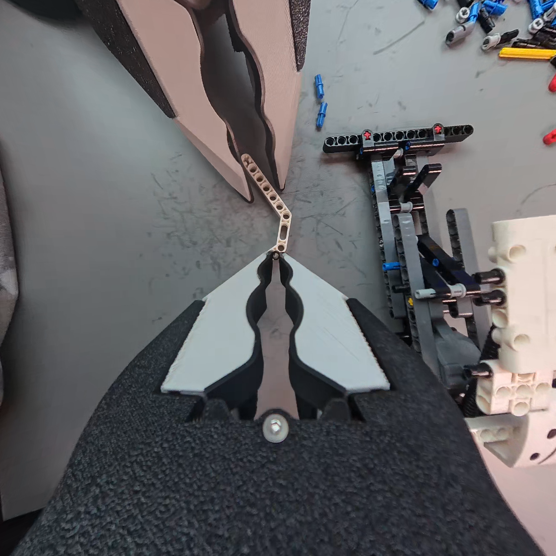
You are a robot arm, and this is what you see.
- Range to the yellow axle at (526, 53) in cm? Tell me briefly.
- The depth of the yellow axle at (526, 53) is 16.8 cm.
- How far from the camera would you say pixel (80, 133) is in cm? Tell me briefly.
- The camera's distance to pixel (80, 133) comes out to 16.6 cm.
- What depth would a depth sensor at the camera report for pixel (16, 253) in cm? Tell me briefly.
- The range from the camera to pixel (16, 253) is 16.7 cm.
- Where along the depth axis is the beam at (283, 231), counting from the camera in cm? Answer in a sentence.
- In this image, the depth of the beam at (283, 231) is roughly 17.0 cm.
- From the camera, how far is pixel (532, 452) in cm? Tell me briefly.
- The camera is separated from pixel (532, 452) by 10.1 cm.
- Work out how far pixel (42, 411) is from the camera's viewpoint. I need it in cm. Tell me briefly.
- The range from the camera to pixel (42, 411) is 16.9 cm.
- Estimate depth: pixel (193, 319). I need it in cm. Tell me briefly.
- The range from the camera to pixel (193, 319) is 8.6 cm.
- In this picture, how far from the camera is pixel (144, 63) in cm? Tell me briefly.
- The camera sees pixel (144, 63) at a depth of 10.2 cm.
